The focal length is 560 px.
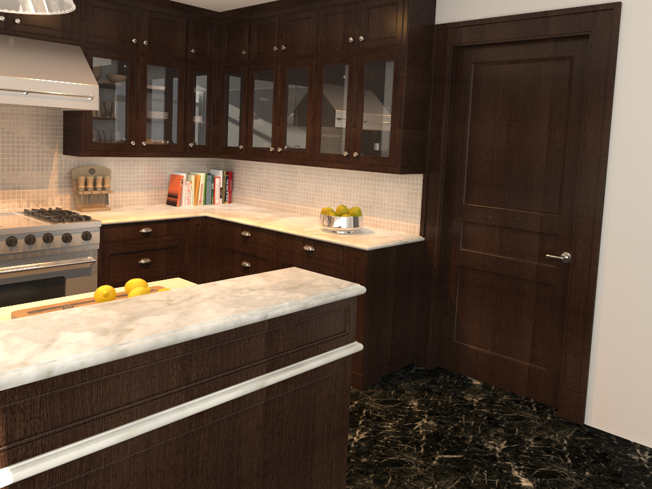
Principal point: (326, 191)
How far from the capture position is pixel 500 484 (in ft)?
8.47

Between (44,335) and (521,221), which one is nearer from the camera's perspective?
(44,335)

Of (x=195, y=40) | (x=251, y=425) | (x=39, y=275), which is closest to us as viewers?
(x=251, y=425)

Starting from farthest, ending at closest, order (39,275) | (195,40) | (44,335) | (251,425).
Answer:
(195,40) → (39,275) → (251,425) → (44,335)

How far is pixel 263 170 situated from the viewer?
16.4 feet

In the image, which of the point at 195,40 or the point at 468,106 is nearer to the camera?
the point at 468,106

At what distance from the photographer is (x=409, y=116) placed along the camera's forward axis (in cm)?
364

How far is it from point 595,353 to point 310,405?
215 cm

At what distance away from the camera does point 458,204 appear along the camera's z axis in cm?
377

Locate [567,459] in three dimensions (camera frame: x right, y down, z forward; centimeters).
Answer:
(121, 134, 282)

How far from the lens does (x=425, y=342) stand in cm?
389

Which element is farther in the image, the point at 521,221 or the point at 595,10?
the point at 521,221

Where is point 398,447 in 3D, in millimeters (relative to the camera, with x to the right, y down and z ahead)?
(371, 1301, 2858)

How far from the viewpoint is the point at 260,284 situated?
1.71 metres

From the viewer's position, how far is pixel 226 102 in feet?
15.9

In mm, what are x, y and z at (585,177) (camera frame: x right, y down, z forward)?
(1442, -78, 3125)

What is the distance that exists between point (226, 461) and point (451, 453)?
5.76 feet

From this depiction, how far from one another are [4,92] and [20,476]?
298 cm

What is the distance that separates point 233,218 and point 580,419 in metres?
2.66

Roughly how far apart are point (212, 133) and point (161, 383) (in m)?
3.80

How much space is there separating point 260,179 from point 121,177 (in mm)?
1167

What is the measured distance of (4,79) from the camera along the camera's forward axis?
11.2ft

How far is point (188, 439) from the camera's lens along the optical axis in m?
1.35
